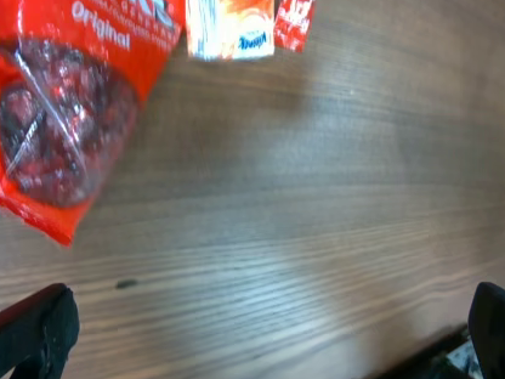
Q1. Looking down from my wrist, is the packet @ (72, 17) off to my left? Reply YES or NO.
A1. YES

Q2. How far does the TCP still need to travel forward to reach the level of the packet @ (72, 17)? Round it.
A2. about 4 inches

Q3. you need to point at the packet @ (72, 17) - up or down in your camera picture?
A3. up

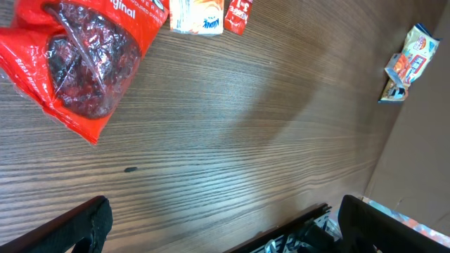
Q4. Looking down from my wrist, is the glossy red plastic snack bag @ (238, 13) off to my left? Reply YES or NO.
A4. NO

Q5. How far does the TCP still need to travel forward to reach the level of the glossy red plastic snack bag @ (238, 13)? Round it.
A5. about 9 inches

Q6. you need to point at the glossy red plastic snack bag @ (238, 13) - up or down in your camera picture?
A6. up

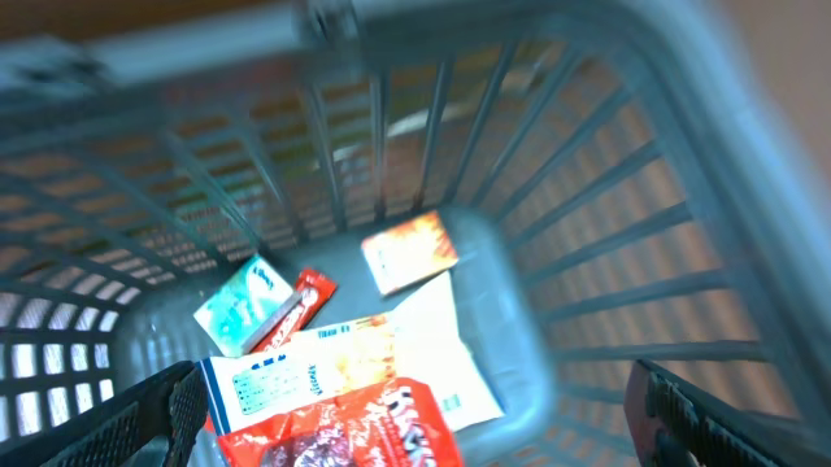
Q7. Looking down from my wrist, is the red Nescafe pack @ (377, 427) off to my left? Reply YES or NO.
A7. YES

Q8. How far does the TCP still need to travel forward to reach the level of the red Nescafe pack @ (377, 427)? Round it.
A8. about 6 inches

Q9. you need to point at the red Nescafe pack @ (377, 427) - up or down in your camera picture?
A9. down

